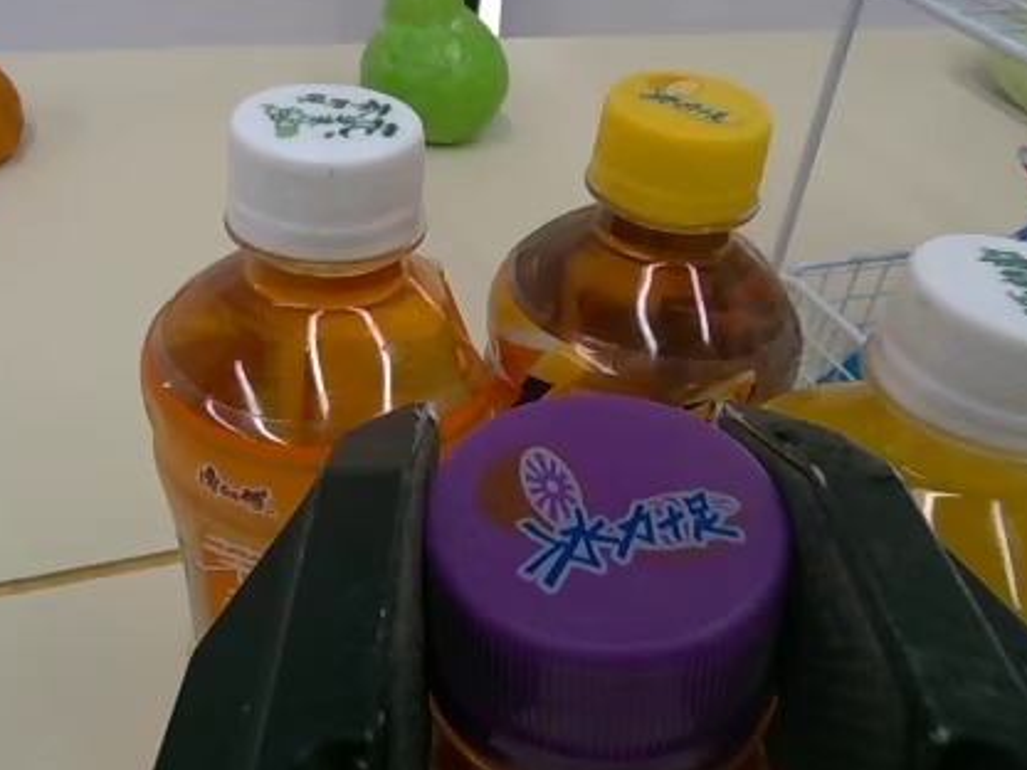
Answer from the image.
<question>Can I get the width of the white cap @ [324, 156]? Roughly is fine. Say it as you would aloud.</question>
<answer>Three centimetres</answer>
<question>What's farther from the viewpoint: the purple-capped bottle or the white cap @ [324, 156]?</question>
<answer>The white cap</answer>
